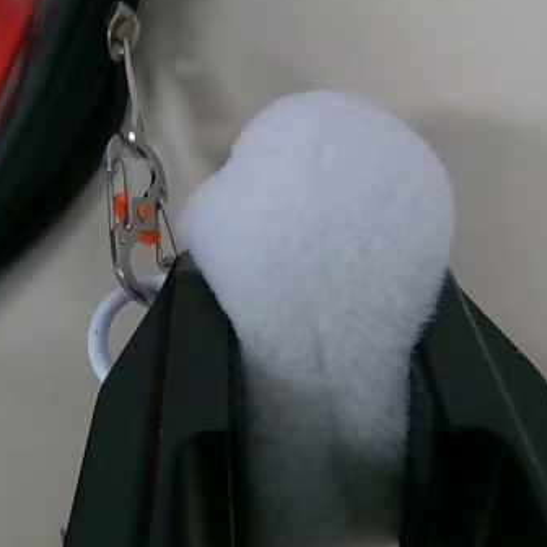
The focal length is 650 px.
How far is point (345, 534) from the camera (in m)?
0.066
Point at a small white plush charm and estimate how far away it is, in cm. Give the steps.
Location: (318, 233)
Edge pixels: (290, 96), (386, 541)
Span in pixels = sqrt((386 - 290)^2 + (541 - 96)^2) = 455 px
Actual span: about 5.0 cm
Depth = focal length * actual span / span in pixels = 650 * 5.0 / 455 = 7.1 cm
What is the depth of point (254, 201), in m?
0.071
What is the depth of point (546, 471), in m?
0.057
